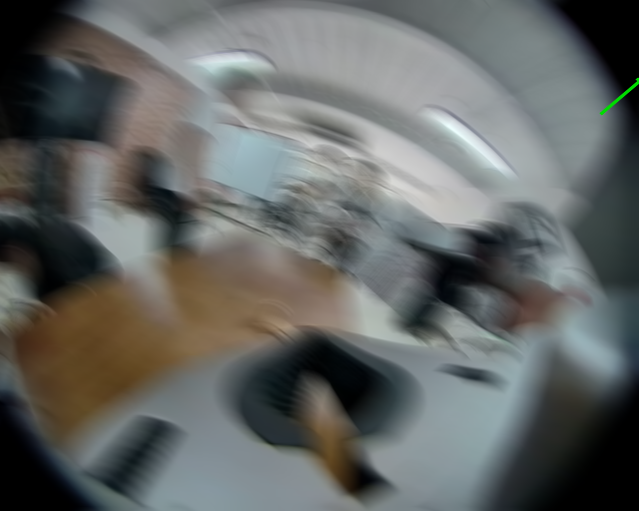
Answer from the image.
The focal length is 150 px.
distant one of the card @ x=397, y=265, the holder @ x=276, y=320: The holder
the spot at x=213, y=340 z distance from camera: 21.7 cm
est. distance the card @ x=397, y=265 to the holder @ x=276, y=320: 28.1 cm
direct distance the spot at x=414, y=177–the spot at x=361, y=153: 165.1 cm
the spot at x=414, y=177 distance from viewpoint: 357.6 cm
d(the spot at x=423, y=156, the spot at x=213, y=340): 394.0 cm
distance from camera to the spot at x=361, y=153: 368.1 cm
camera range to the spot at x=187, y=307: 24.4 cm
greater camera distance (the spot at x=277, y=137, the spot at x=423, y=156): The spot at x=423, y=156
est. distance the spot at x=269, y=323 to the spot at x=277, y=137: 224.5 cm
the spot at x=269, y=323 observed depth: 29.6 cm
